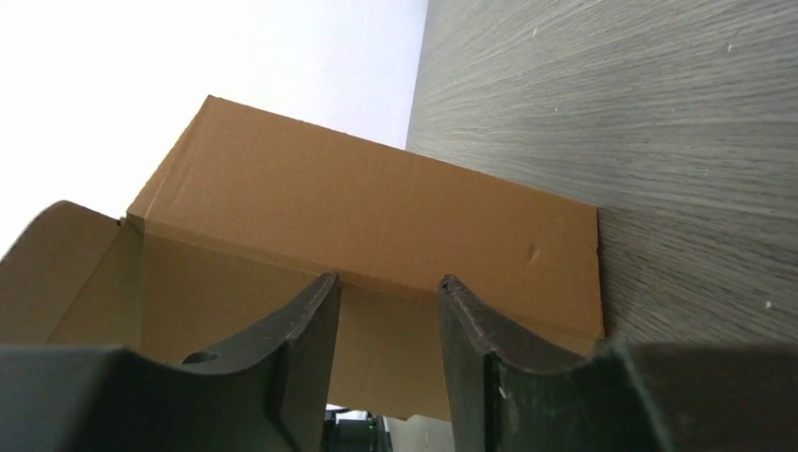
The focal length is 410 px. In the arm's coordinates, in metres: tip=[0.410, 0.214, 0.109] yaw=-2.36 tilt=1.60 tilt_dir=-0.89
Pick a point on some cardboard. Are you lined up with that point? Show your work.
Cardboard: pixel (278, 201)
Spot straight below the gripper: (385, 280)
Offset right in the image ≈ 0.010 m (measured parallel to the ground, though from here the point appears left of the landing spot)
Offset up in the image ≈ 0.021 m
Image right, in the arm's axes = (cos(yaw), sin(yaw)) = (cos(-2.36), sin(-2.36)) = (-0.710, -0.704)
Image up, in the arm's axes = (-sin(yaw), cos(yaw)) = (0.704, -0.710)
Move = offset right * image right + offset up * image up = 0.010 * (-0.710, -0.704) + 0.021 * (0.704, -0.710) = (0.008, -0.022) m
New position = tip + move = (0.410, 0.214) + (0.008, -0.022) = (0.418, 0.192) m
Distance to move = sqrt(0.008^2 + (-0.022)^2) = 0.023 m
Lined up (within 0.02 m)? 0.023 >= 0.02, so no
